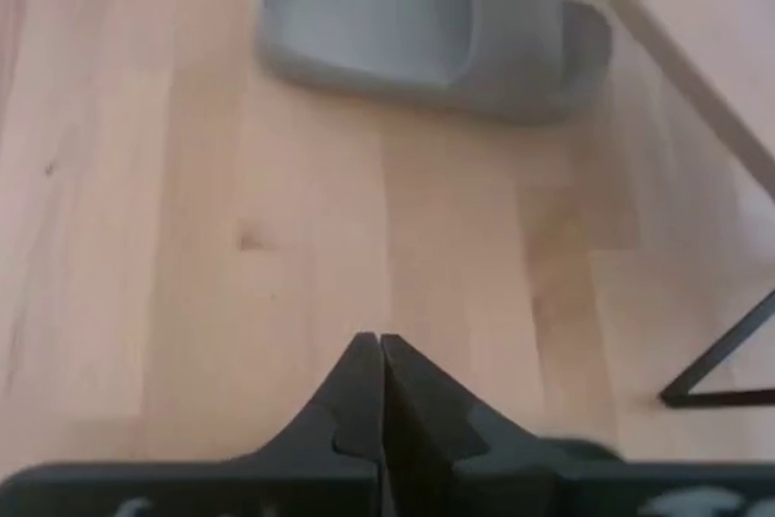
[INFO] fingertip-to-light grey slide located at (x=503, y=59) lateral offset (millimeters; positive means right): +94
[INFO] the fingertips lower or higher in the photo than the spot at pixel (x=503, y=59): lower
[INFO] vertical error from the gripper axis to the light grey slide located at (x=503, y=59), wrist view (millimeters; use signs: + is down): -73
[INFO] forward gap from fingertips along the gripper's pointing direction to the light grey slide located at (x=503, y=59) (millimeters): 250
